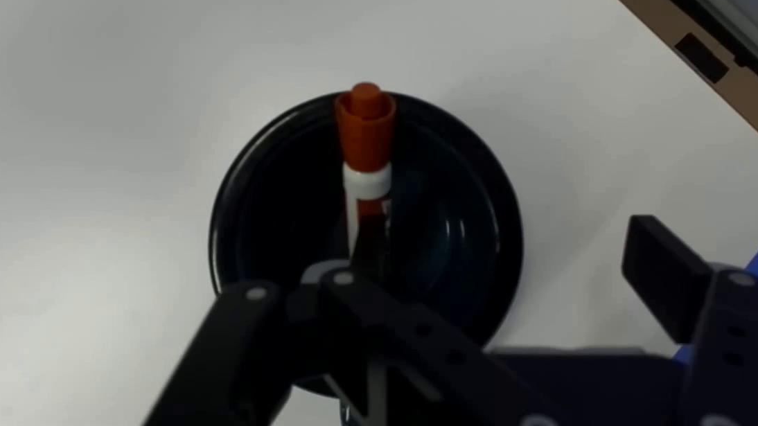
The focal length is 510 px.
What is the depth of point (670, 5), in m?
1.097
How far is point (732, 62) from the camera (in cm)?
109.4
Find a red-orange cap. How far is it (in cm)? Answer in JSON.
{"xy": [364, 104], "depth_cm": 15.3}
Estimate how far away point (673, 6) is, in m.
1.097
